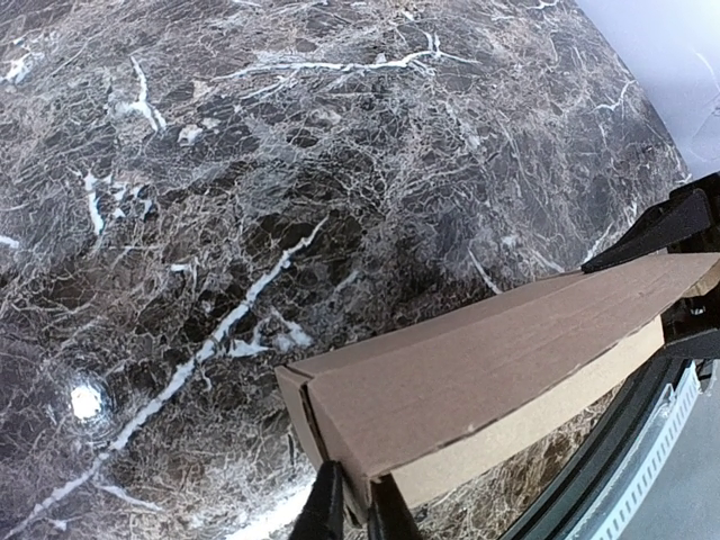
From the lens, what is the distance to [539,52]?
1.124 ft

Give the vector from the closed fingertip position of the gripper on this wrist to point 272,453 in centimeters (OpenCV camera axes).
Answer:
(-4.3, 4.1, 9.2)

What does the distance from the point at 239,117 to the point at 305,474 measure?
21.1 cm

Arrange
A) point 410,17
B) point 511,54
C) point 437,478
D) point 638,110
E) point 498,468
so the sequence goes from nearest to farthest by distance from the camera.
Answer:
point 437,478 < point 498,468 < point 410,17 < point 511,54 < point 638,110

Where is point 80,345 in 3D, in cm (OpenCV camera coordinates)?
(-14.1, 3.9, 16.6)

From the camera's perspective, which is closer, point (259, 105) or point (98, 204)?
point (98, 204)

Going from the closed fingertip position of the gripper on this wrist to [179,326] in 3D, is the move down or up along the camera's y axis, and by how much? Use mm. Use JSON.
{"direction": "up", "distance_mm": 26}

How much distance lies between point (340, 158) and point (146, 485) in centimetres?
22.0

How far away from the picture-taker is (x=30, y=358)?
0.506ft

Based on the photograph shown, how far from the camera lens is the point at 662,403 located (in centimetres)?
28.1

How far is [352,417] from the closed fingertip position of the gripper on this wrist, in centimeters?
1.6

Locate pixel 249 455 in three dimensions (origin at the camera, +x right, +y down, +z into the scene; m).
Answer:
(-0.052, 0.095, 0.180)

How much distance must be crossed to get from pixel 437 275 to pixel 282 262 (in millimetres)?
95

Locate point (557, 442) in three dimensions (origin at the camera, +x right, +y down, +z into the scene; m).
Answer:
(0.152, 0.125, 0.237)

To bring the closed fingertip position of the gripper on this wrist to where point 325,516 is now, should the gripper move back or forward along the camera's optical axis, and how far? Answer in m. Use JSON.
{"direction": "back", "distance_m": 0.027}

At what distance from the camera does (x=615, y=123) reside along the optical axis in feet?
1.18

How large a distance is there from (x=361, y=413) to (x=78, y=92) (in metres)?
0.26

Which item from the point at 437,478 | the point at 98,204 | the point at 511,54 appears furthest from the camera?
the point at 511,54

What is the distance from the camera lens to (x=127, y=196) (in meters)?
0.19

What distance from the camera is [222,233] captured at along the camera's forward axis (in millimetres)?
202

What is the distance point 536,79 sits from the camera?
324 millimetres

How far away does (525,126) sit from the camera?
29.8 cm

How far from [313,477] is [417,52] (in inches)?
12.39

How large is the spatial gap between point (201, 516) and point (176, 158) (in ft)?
0.66

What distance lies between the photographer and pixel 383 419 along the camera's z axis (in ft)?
0.32

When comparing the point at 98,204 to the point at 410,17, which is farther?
the point at 410,17

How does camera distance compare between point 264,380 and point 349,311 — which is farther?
point 349,311
